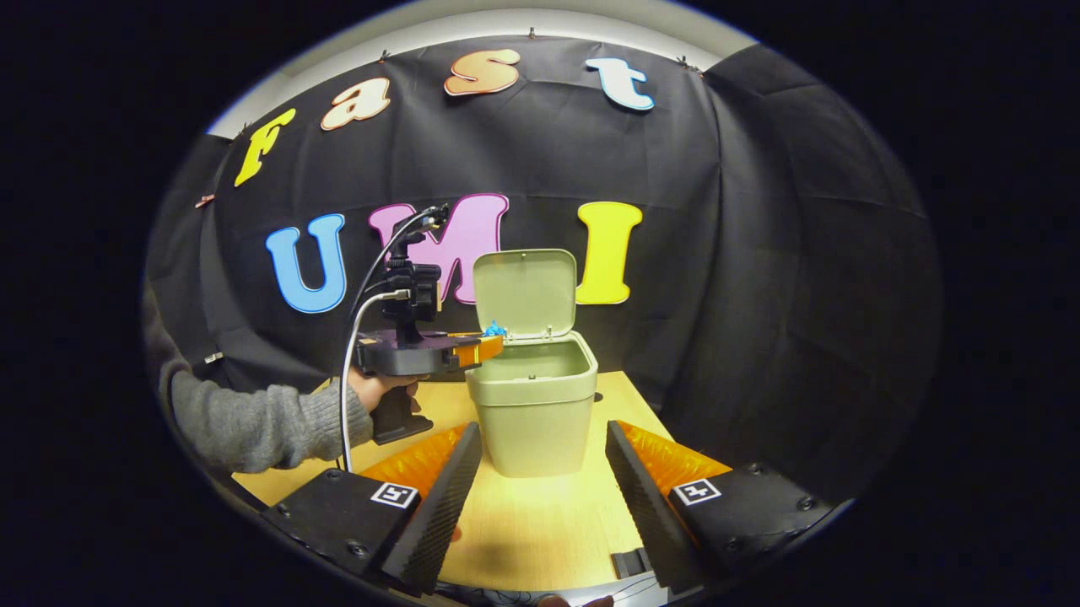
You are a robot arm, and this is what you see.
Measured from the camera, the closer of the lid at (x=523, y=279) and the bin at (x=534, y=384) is the bin.
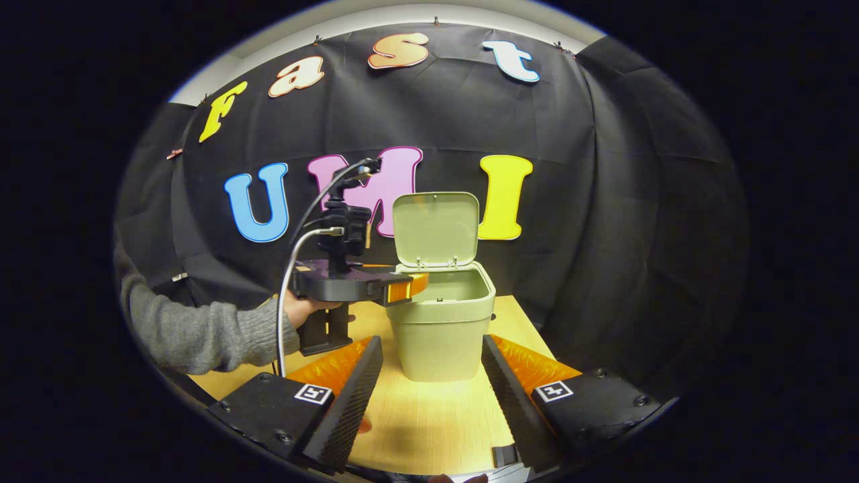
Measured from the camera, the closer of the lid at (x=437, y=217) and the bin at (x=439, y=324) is the bin.
